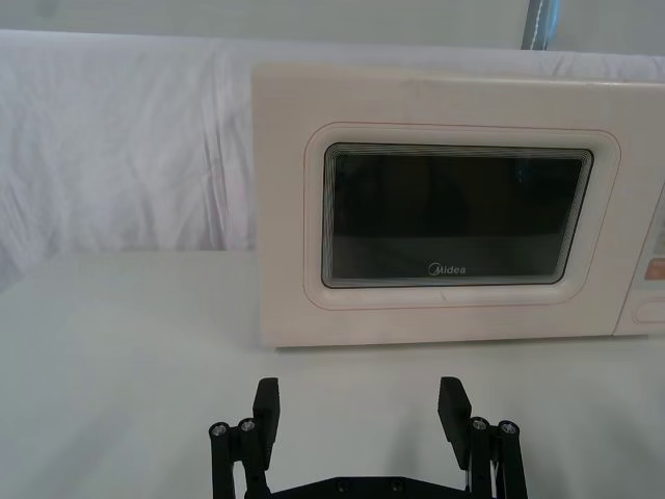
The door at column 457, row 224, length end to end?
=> 22.8 centimetres
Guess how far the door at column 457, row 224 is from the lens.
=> 35.7 centimetres
